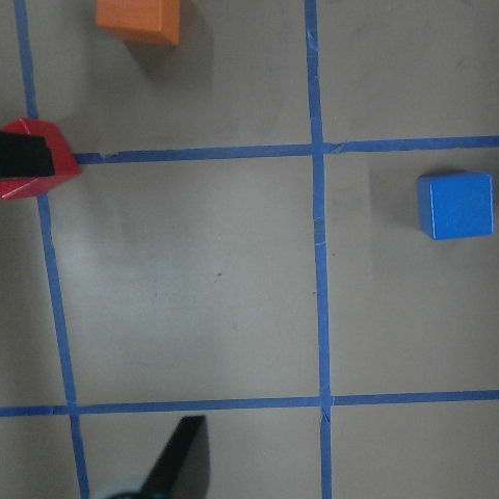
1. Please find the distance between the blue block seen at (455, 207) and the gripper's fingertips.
Close to 26.0cm.
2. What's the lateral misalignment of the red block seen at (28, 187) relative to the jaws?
24.1cm to the left, more or less.
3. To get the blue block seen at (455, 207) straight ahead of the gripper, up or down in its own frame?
It's up in the gripper's frame.
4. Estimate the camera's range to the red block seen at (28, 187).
Around 38.1cm.
